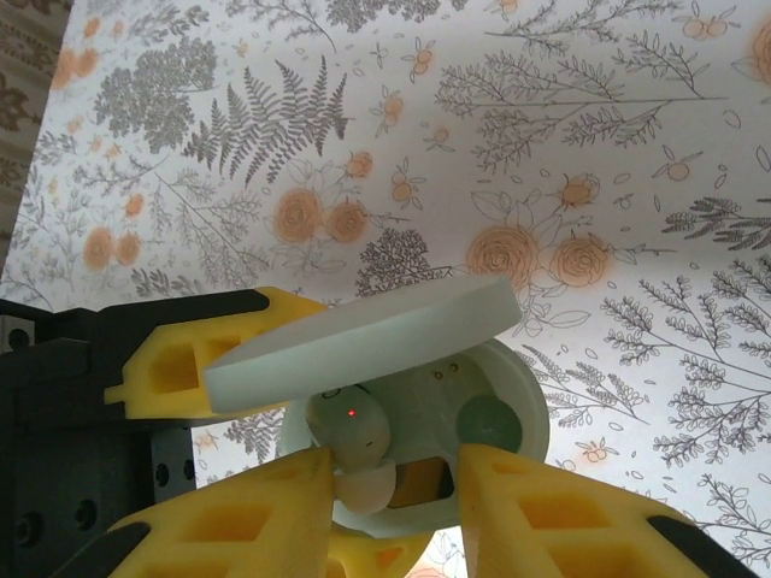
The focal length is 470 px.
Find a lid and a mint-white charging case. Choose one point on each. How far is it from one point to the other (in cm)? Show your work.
Lid: at (357, 342), depth ≈ 6.9 cm
Mint-white charging case: at (418, 343), depth ≈ 6.7 cm
Gap across the image ≈ 0.9 cm
Depth gap = 6.9 − 6.7 = 0.2 cm
Total distance = √(gap across the image² + depth gap²) = √(0.9² + 0.2²) = 0.9 cm
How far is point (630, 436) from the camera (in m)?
0.228
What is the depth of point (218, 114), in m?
0.380
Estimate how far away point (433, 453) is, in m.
0.096
